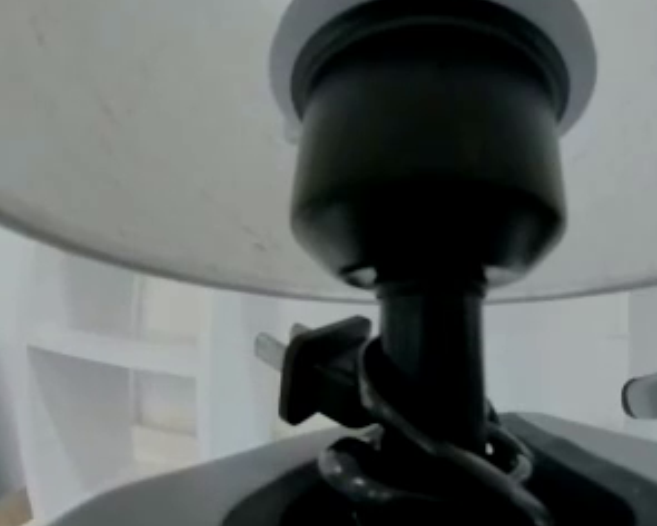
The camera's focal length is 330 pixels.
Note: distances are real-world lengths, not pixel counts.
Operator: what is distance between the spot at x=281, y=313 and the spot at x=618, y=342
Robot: 66.6 centimetres
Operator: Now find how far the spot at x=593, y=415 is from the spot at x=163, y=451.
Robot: 82.8 centimetres
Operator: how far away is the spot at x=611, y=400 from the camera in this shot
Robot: 48.5 centimetres
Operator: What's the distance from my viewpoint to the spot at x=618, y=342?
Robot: 50.1 centimetres
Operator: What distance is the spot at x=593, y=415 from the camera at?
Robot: 48.8 centimetres
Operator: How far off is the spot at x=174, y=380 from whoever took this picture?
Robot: 62.4 centimetres
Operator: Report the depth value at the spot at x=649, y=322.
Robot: 44.0 centimetres
